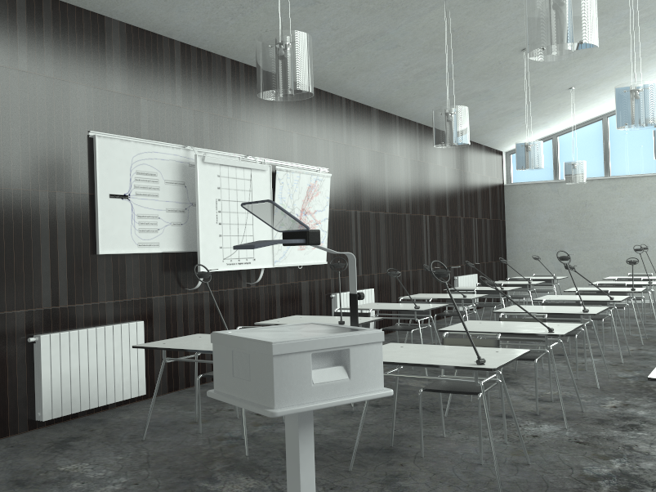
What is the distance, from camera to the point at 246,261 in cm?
719

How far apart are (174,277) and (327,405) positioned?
13.1 ft

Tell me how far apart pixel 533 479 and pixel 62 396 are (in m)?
3.43

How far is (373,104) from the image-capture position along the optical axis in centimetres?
1018

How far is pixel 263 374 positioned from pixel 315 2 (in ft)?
16.0

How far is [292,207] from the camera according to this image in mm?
8135

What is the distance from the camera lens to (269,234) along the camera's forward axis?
24.8 ft

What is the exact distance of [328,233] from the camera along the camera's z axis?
9054mm

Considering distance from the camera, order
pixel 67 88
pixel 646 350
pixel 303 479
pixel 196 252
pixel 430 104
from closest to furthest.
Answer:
1. pixel 303 479
2. pixel 67 88
3. pixel 196 252
4. pixel 646 350
5. pixel 430 104

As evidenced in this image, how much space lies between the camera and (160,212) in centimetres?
642

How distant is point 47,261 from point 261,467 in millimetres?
2359

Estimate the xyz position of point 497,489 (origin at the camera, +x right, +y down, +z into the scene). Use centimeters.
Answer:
(89, 127, 382)

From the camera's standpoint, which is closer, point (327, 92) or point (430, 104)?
point (327, 92)

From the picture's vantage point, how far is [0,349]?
199 inches

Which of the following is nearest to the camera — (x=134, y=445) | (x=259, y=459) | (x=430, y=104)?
(x=259, y=459)

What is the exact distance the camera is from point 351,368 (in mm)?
2989

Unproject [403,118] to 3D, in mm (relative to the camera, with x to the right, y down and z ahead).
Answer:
(1163, -1968, 11207)

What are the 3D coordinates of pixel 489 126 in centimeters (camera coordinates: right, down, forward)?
(296, -219, 1325)

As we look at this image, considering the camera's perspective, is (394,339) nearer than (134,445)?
No

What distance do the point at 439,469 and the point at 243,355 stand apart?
5.79ft

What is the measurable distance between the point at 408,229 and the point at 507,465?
23.6 ft

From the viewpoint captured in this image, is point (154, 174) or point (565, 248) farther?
point (565, 248)

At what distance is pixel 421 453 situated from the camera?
440cm
